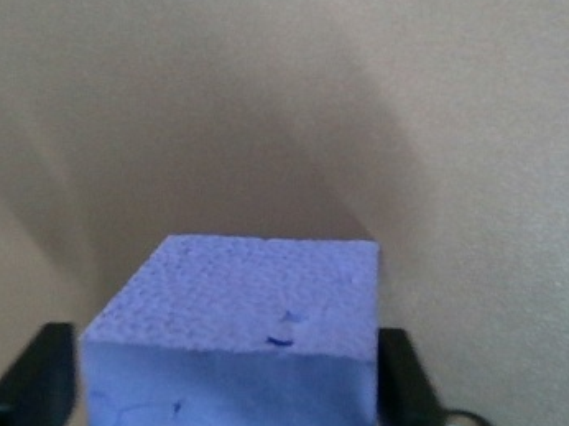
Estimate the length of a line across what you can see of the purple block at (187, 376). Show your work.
True size ≈ 5.7 cm
Edges: (86, 376), (375, 376)
Size in pixels = 375 - 86 = 289 px
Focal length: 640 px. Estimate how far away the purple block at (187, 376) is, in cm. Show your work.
Depth = focal length · true size / size in pixels = 640 · 5.7 / 289 = 12.6 cm
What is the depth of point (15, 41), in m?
0.18
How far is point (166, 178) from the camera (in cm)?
18.0
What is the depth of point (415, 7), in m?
0.16
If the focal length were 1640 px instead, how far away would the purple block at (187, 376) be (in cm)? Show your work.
Depth = focal length · true size / size in pixels = 1640 · 5.7 / 289 = 32.3 cm
